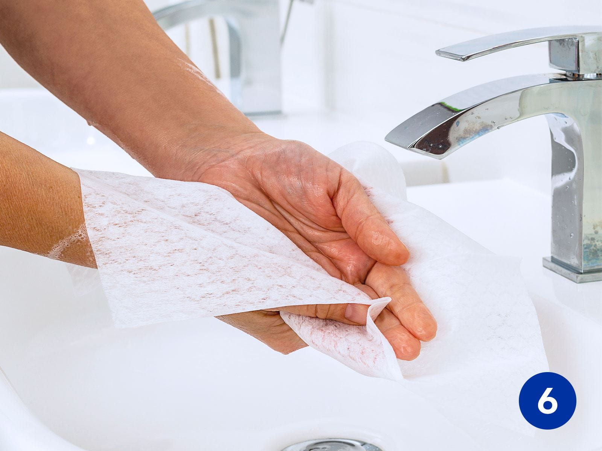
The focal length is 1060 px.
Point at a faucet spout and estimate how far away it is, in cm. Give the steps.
Position in the image: (475, 113)
Edge pixels: (390, 142), (567, 79)
Apparent size = √((567 - 390)² + (142 - 79)²) = 188 px
Actual size ≈ 12.0 cm
Distance = focal length × actual size / apparent size = 1060 × 12.0 / 188 = 67.7 cm
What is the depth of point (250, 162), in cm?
80.6
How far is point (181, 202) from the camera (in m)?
0.722
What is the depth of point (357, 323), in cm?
69.3
